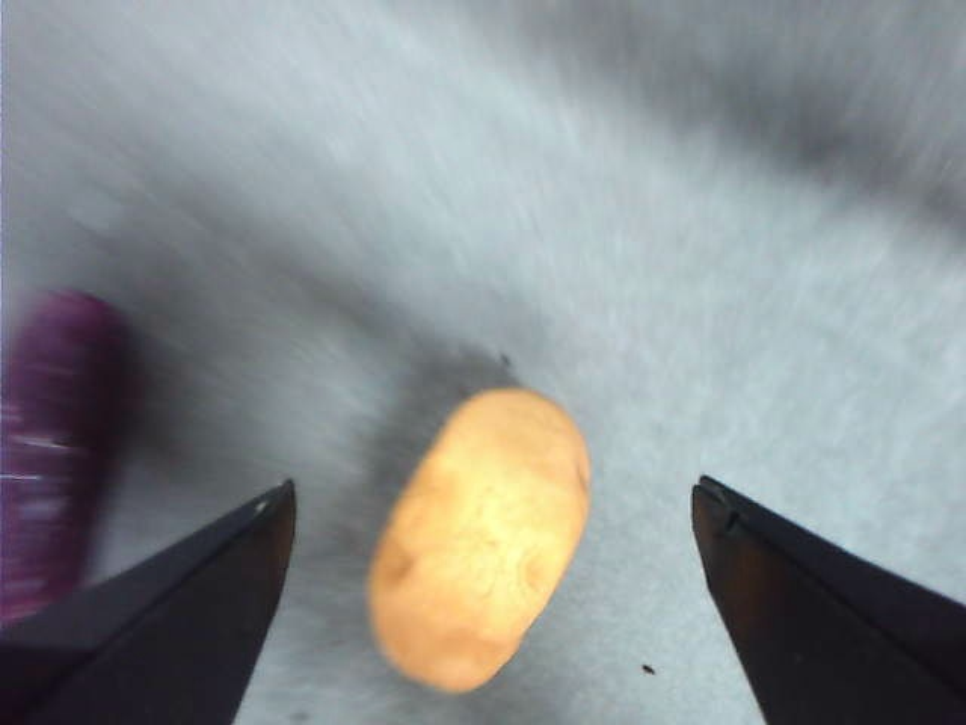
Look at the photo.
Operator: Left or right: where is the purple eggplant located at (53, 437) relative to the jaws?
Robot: left
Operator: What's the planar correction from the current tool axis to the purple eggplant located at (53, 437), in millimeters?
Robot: 144 mm to the left, then 30 mm down
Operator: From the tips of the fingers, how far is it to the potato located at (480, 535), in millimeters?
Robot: 66 mm
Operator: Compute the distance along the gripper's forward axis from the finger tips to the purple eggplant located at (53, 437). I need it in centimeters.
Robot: 8.8 cm
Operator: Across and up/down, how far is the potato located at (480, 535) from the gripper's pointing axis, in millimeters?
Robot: 4 mm to the left, then 42 mm down
